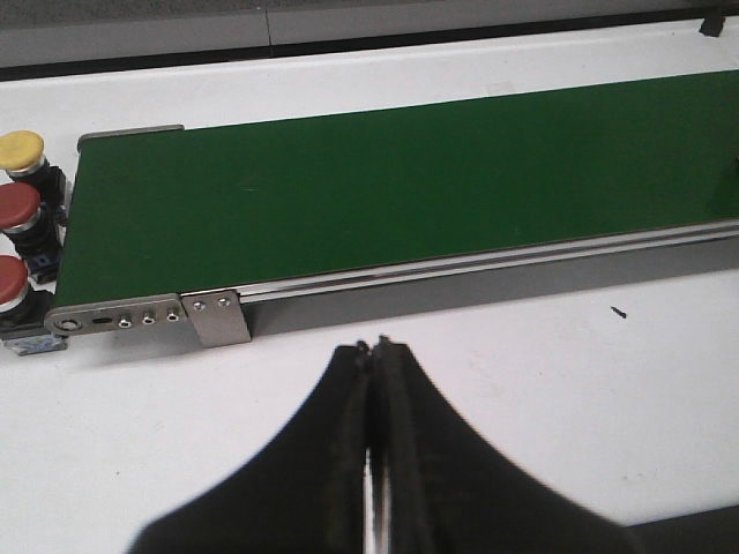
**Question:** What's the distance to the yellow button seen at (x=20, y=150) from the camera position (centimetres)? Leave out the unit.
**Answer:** 41.6

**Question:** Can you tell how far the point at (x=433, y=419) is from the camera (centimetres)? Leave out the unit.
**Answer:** 8.7

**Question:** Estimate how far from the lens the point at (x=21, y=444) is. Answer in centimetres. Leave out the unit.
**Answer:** 36.6

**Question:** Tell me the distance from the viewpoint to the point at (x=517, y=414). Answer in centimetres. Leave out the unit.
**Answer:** 38.0

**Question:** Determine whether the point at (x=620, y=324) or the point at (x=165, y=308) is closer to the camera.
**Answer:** point at (x=165, y=308)

